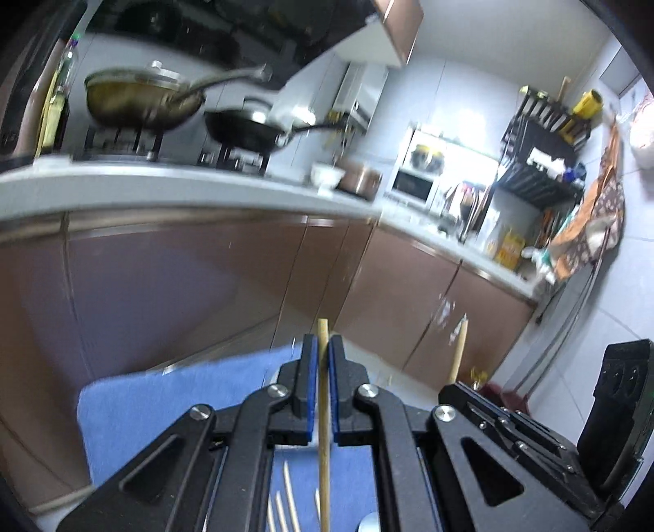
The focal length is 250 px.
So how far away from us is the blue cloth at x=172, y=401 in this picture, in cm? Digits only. 32.2
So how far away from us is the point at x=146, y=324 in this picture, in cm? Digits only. 34.0
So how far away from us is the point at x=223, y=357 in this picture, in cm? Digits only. 56.3
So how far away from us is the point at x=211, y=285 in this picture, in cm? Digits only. 44.8
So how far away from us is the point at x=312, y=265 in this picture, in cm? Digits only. 78.9
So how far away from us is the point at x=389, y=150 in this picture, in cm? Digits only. 155.1
